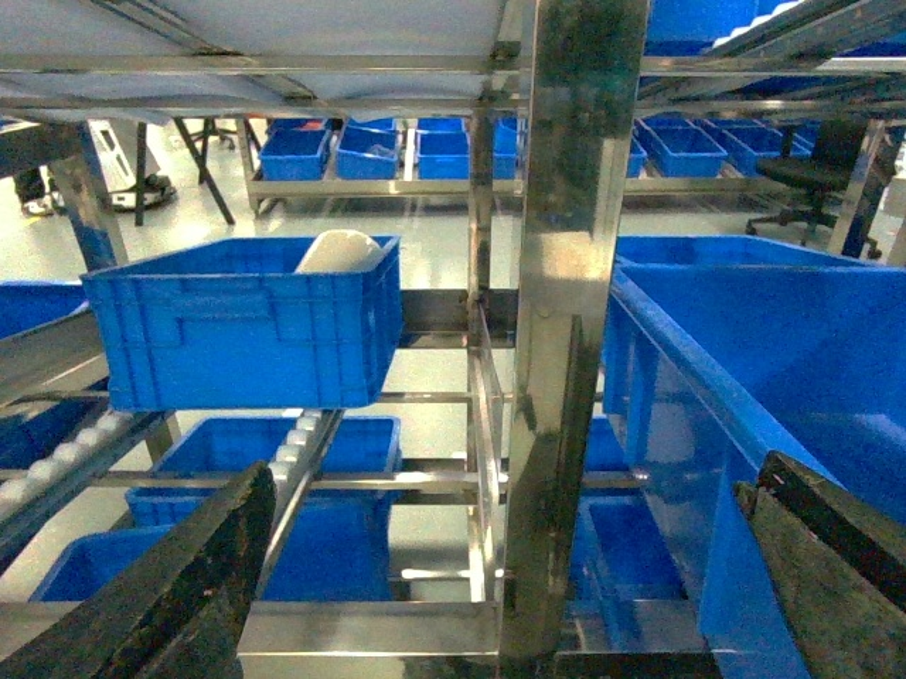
Question: I want to know the distance between the gripper fingertips and the large blue crate @ (731, 382). Report lengths in m.
Answer: 0.258

Question: Is the post @ (586, 55) positioned less than 0.27m from the arm's fingertips?
Answer: yep

